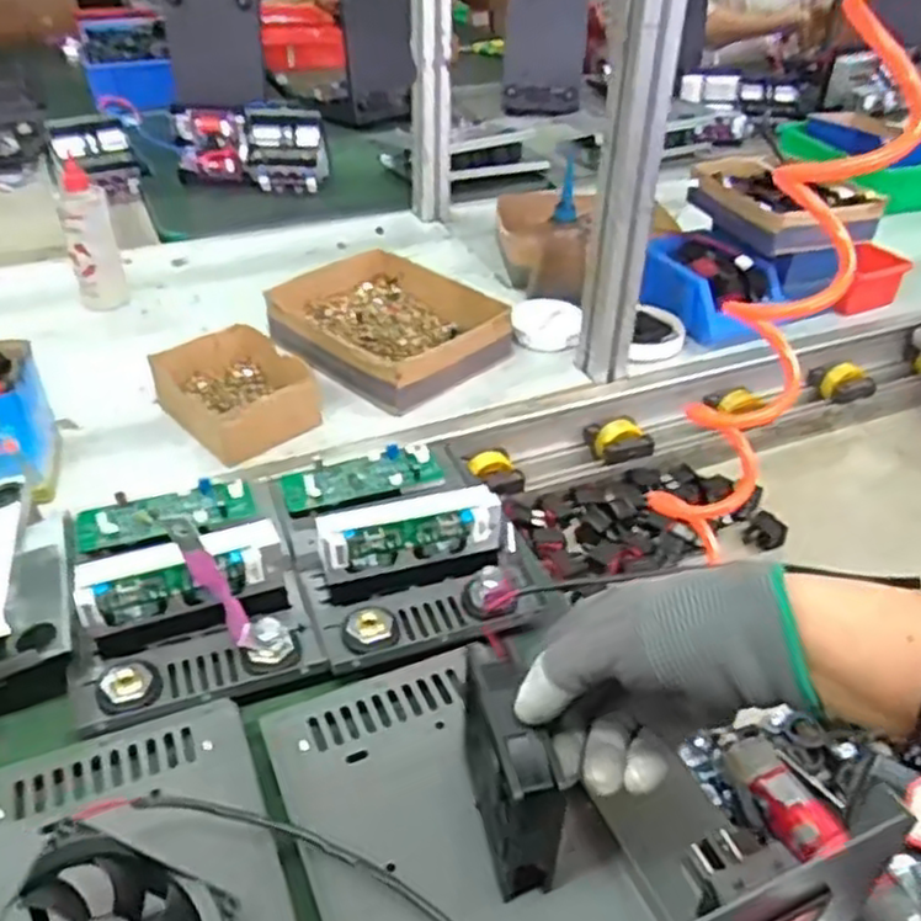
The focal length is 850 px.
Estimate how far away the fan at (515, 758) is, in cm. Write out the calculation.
Edges: (477, 648), (531, 891)
True size ≈ 12.6 cm
Size in the image = √((531 − 477)² + (891 − 648)²) = 249 px
Distance = focal length × true size / size in the image = 850 × 12.6 / 249 = 43.0 cm
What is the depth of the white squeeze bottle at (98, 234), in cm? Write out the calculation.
Edges: (70, 158), (108, 311)
True size ≈ 17.3 cm
Size in the image = √((108 − 70)² + (311 − 158)²) = 158 px
Distance = focal length × true size / size in the image = 850 × 17.3 / 158 = 93.1 cm
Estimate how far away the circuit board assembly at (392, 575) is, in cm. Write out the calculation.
Edges: (308, 615), (530, 552)
True size ≈ 16.7 cm
Size in the image = √((530 − 308)² + (615 − 552)²) = 231 px
Distance = focal length × true size / size in the image = 850 × 16.7 / 231 = 61.5 cm
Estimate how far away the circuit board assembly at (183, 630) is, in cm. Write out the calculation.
Edges: (68, 696), (315, 634)
True size ≈ 17.1 cm
Size in the image = √((315 − 68)² + (696 − 634)²) = 255 px
Distance = focal length × true size / size in the image = 850 × 17.1 / 255 = 57.0 cm
